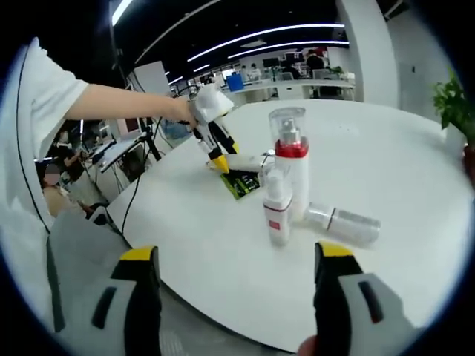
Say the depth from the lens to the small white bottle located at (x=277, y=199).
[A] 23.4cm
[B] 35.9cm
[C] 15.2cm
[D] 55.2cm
[C] 15.2cm
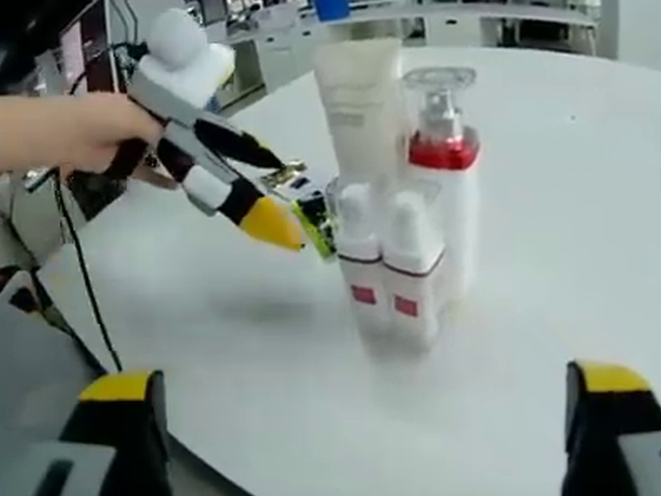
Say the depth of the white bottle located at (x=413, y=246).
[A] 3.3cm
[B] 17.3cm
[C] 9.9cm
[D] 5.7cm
[B] 17.3cm
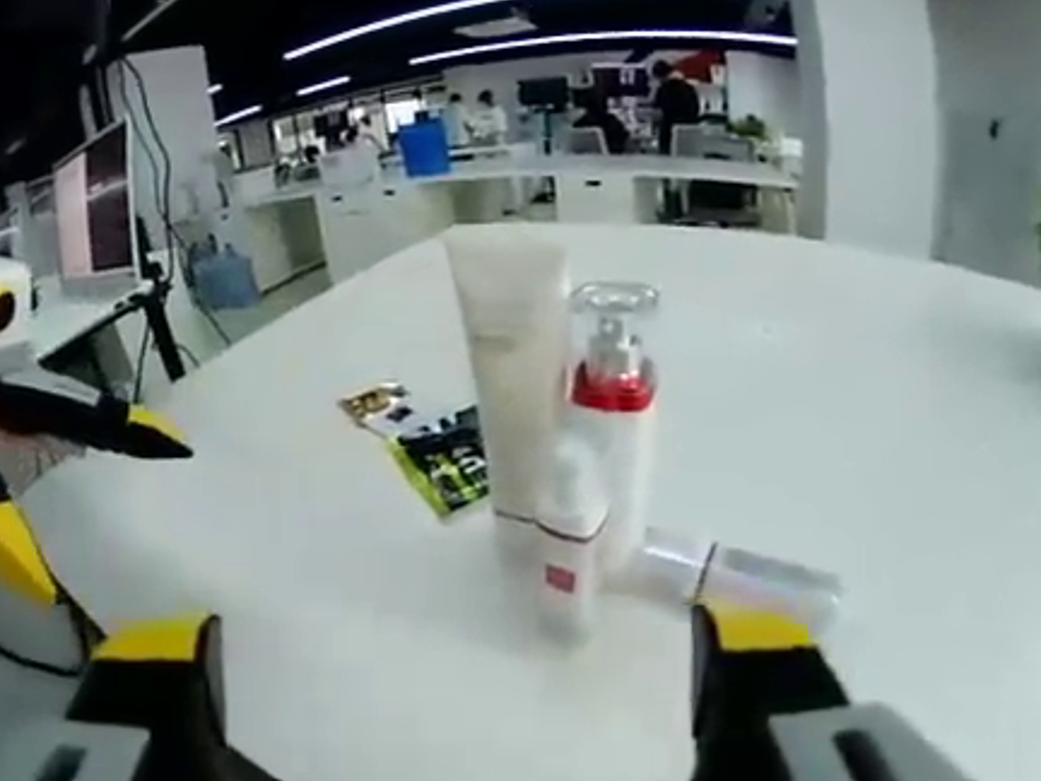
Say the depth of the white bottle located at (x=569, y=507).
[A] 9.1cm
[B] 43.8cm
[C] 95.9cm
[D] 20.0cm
[D] 20.0cm
